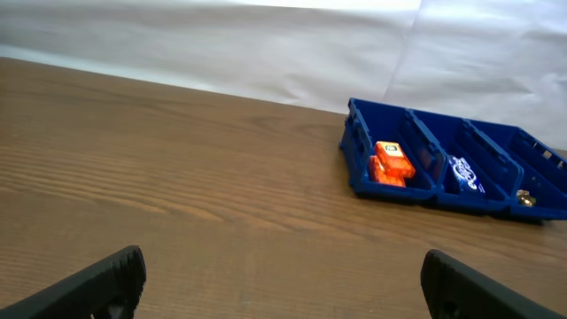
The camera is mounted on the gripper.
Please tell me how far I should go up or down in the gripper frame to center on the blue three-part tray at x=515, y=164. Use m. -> Shift 0.09 m down.
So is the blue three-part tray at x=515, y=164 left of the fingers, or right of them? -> Right, no doubt.
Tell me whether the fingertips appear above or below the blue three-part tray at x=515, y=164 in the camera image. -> The fingertips appear below the blue three-part tray at x=515, y=164 in the camera image.
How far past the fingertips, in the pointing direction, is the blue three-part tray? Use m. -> Around 0.27 m to go.
